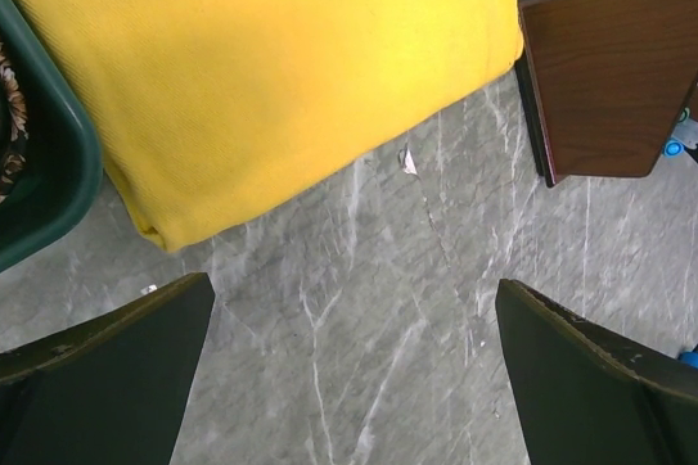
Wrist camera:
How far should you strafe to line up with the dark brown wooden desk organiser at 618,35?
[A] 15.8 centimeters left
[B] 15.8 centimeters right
[B] 15.8 centimeters right
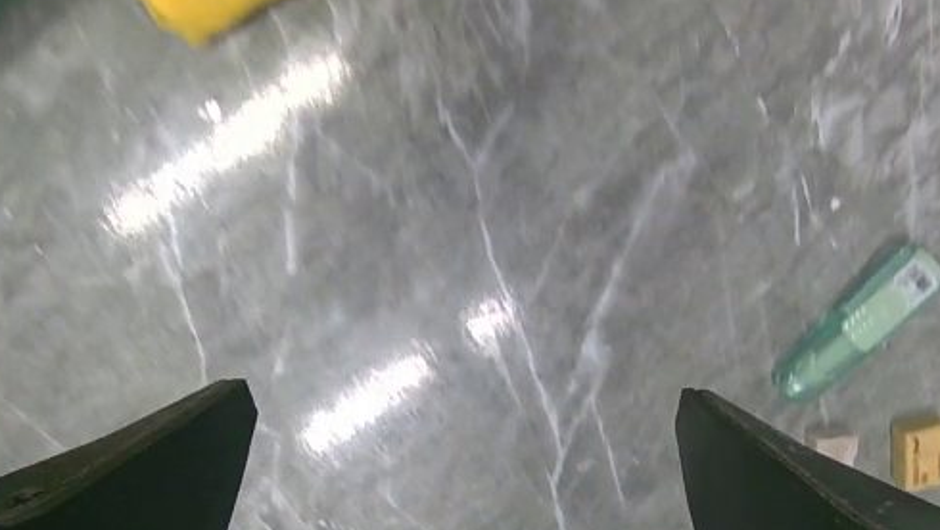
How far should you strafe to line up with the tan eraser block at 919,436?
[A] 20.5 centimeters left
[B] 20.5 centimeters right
[B] 20.5 centimeters right
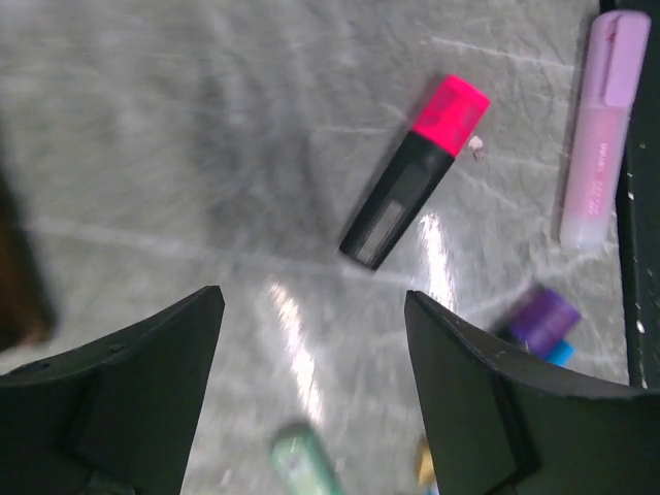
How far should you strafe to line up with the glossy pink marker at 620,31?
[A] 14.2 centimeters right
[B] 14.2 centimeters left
[A] 14.2 centimeters right
